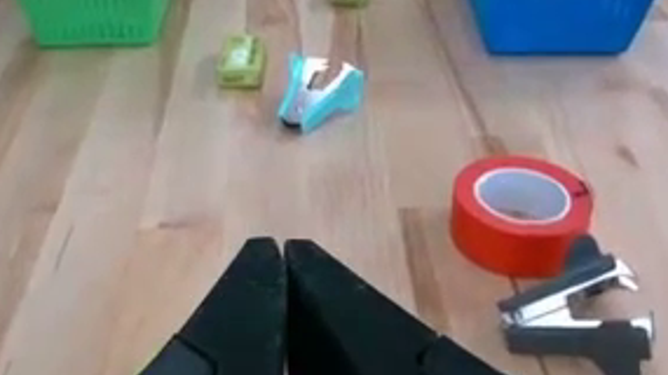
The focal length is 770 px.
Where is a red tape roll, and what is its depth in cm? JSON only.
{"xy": [521, 202], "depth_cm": 35.4}
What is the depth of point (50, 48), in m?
0.565
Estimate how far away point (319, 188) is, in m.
0.406
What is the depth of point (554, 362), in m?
0.302
